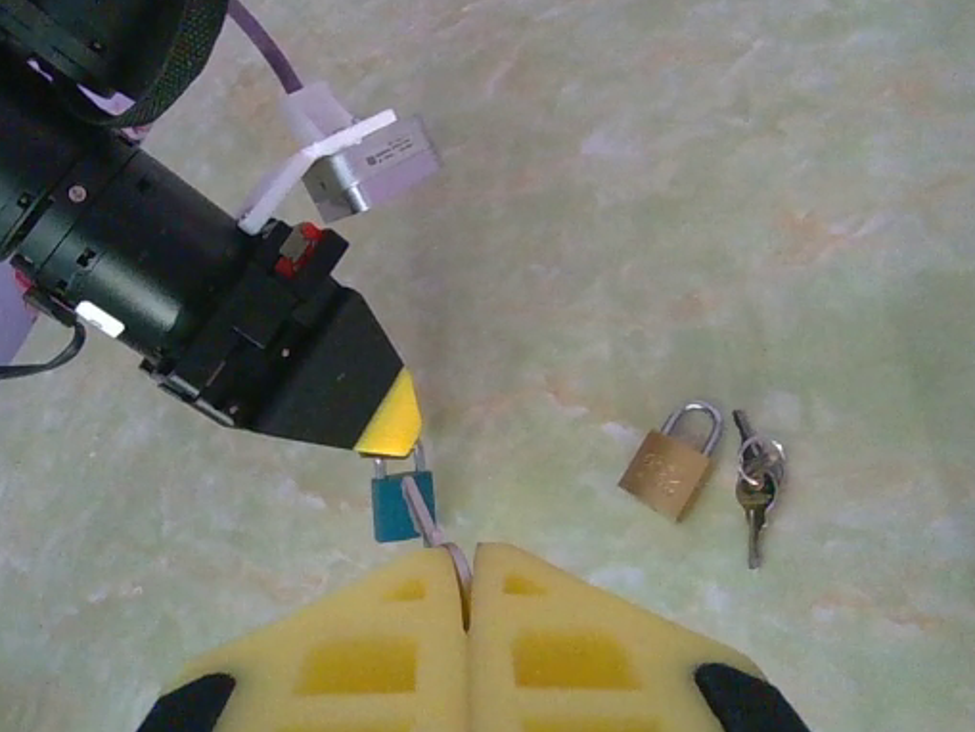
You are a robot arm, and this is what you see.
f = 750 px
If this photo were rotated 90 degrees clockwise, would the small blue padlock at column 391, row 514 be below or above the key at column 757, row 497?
Above.
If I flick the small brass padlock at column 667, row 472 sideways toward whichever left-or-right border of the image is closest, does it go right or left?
Right.
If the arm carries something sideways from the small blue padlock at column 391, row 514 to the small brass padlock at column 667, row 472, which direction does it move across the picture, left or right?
Right.
